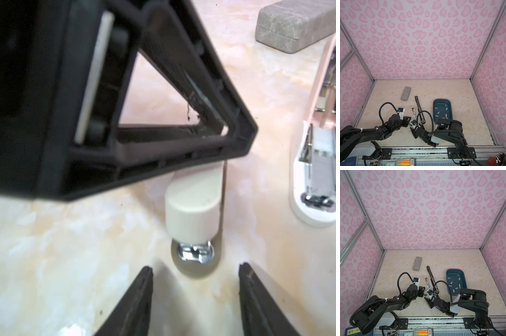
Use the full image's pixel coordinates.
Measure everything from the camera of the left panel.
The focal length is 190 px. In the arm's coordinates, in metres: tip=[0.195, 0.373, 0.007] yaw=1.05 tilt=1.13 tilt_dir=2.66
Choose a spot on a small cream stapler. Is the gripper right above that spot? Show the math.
Small cream stapler: at (192, 215)
Where the gripper would land: (193, 278)
Offset right in the image ≈ 0.002 m
Offset up in the image ≈ 0.016 m
Image right, in the arm's axes = (cos(yaw), sin(yaw)) = (cos(1.05), sin(1.05)) = (0.498, 0.867)
Image up, in the arm's axes = (-sin(yaw), cos(yaw)) = (-0.867, 0.498)
Move = offset right × image right + offset up × image up = 0.002 × (0.498, 0.867) + 0.016 × (-0.867, 0.498) = (-0.013, 0.010) m
Goal = tip + move = (0.195, 0.373) + (-0.013, 0.010) = (0.182, 0.383) m
Distance to move = √((-0.013)² + 0.010²) = 0.016 m
Lined up (within 0.02 m)? 0.016 < 0.02, so yes
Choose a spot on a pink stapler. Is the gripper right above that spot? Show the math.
Pink stapler: at (325, 162)
Where the gripper would land: (193, 278)
Offset right in the image ≈ 0.084 m
Offset up in the image ≈ 0.055 m
Image right, in the arm's axes = (cos(yaw), sin(yaw)) = (cos(1.05), sin(1.05)) = (0.498, 0.867)
Image up, in the arm's axes = (-sin(yaw), cos(yaw)) = (-0.867, 0.498)
Move = offset right × image right + offset up × image up = 0.084 × (0.498, 0.867) + 0.055 × (-0.867, 0.498) = (-0.006, 0.100) m
Goal = tip + move = (0.195, 0.373) + (-0.006, 0.100) = (0.189, 0.473) m
Distance to move = √((-0.006)² + 0.100²) = 0.100 m
Lined up (within 0.02 m)? 0.100 ≥ 0.02, so no
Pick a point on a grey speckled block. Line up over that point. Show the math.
Grey speckled block: at (305, 20)
Where the gripper would land: (193, 278)
Offset right in the image ≈ 0.131 m
Offset up in the image ≈ 0.236 m
Image right, in the arm's axes = (cos(yaw), sin(yaw)) = (cos(1.05), sin(1.05)) = (0.498, 0.867)
Image up, in the arm's axes = (-sin(yaw), cos(yaw)) = (-0.867, 0.498)
Move = offset right × image right + offset up × image up = 0.131 × (0.498, 0.867) + 0.236 × (-0.867, 0.498) = (-0.139, 0.231) m
Goal = tip + move = (0.195, 0.373) + (-0.139, 0.231) = (0.056, 0.604) m
Distance to move = √((-0.139)² + 0.231²) = 0.270 m
Already lined up (within 0.02 m)? 0.270 ≥ 0.02, so no
